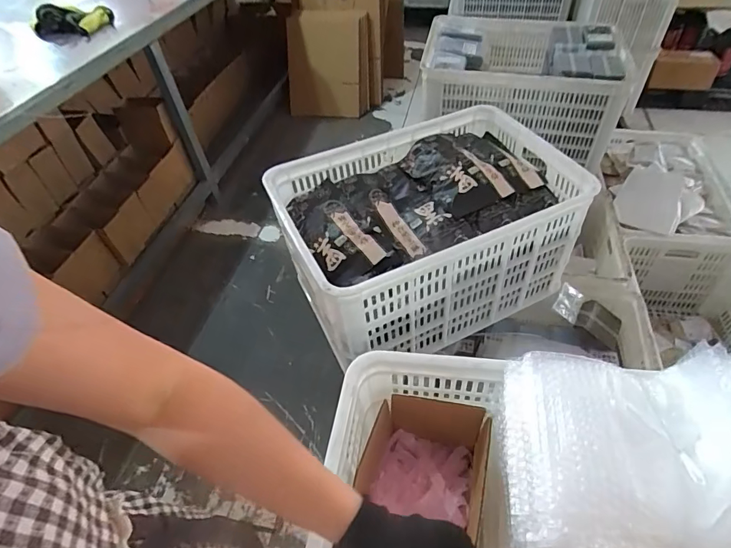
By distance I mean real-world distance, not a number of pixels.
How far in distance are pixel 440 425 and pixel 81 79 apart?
1.66m

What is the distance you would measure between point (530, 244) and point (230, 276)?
1303 mm

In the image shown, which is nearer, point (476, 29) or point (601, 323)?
point (601, 323)

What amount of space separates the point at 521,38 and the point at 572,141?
0.41 m

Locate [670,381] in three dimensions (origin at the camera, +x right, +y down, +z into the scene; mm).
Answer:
(392, 138, 511)

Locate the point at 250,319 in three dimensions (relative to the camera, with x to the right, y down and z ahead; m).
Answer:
(-0.428, 0.172, 1.685)

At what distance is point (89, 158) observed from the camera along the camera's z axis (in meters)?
1.69

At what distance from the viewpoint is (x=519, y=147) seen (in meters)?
1.03

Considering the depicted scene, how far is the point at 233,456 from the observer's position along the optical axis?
360 millimetres

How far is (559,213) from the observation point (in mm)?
833

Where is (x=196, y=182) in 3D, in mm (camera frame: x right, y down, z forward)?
(-699, -385, 1885)

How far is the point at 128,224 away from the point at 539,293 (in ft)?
4.69

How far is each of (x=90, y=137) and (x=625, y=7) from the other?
8.635ft

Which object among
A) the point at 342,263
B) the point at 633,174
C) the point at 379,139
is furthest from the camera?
the point at 633,174

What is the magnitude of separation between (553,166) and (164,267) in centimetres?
158.1

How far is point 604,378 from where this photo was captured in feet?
1.71

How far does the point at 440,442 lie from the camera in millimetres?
728

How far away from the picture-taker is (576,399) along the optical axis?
0.50 m

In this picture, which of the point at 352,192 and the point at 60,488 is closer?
the point at 60,488

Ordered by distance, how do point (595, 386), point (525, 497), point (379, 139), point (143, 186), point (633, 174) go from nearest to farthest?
1. point (525, 497)
2. point (595, 386)
3. point (379, 139)
4. point (633, 174)
5. point (143, 186)

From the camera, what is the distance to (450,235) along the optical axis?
35.10 inches

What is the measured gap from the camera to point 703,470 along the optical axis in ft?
1.40
